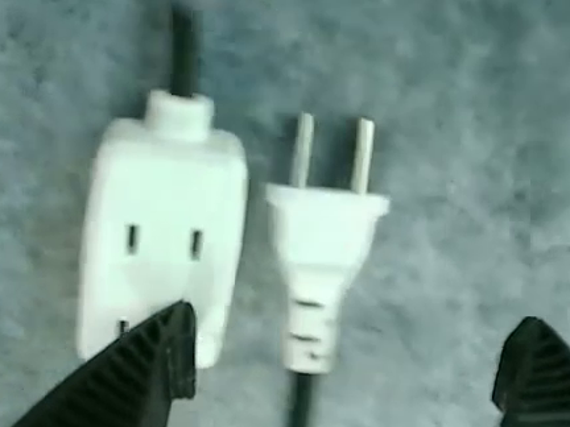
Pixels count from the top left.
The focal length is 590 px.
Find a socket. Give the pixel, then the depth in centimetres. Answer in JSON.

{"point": [162, 239], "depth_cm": 11}

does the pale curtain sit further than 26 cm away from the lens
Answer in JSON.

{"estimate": null}

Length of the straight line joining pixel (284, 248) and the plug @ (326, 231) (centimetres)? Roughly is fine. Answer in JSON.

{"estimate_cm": 1}

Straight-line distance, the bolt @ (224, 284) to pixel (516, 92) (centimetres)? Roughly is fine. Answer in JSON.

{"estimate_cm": null}

